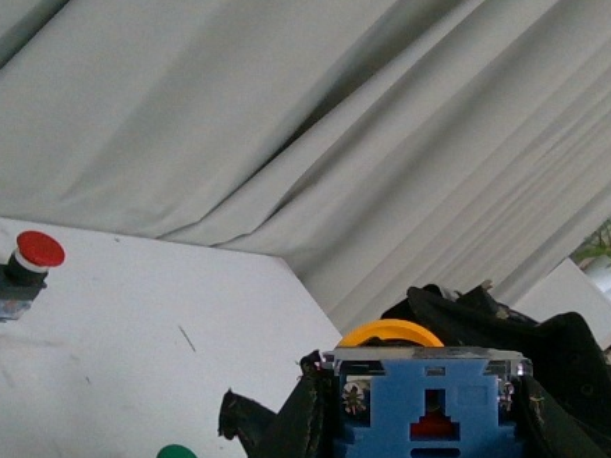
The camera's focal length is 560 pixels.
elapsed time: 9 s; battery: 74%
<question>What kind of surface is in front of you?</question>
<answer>A white tabletop</answer>
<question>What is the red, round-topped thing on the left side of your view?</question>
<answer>A red mushroom-style push button</answer>
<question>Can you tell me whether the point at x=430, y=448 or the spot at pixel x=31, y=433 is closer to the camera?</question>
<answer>The point at x=430, y=448.</answer>
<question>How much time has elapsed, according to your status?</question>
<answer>The elapsed time is 9 seconds.</answer>
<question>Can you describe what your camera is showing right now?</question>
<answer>I see a white tabletop with a red mushroom-shaped button at the left and a round green object at the bottom edge. Pale grey curtain-like fabric hangs behind it, with a bit of greenery at the far right. Black gripper parts and a blue piece fill the lower right, with a yellow-orange curved object just behind them.</answer>
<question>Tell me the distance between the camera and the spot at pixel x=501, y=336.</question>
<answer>~193 mm.</answer>
